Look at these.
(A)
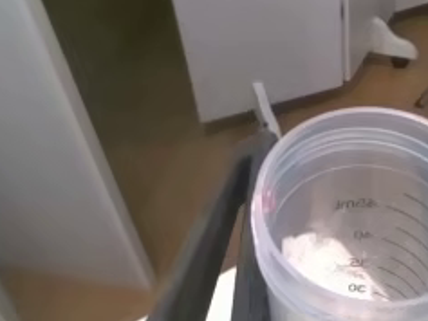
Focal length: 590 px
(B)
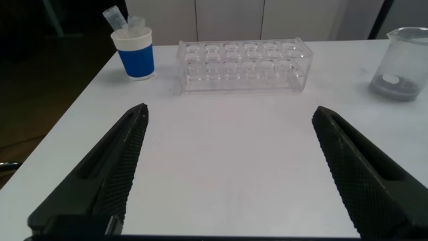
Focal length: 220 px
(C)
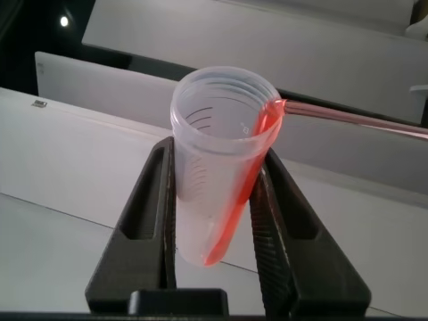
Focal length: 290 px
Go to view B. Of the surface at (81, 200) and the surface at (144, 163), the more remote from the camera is the surface at (144, 163).
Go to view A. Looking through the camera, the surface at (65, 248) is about 121 centimeters away.
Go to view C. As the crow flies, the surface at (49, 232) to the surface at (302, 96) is 131 centimeters.
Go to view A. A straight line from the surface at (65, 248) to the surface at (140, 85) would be 68 centimeters long.
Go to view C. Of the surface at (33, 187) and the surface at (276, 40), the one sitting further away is the surface at (276, 40).
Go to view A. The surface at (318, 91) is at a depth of 155 centimeters.
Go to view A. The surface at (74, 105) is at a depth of 97 centimeters.
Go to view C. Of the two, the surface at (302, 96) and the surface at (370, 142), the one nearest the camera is the surface at (370, 142).
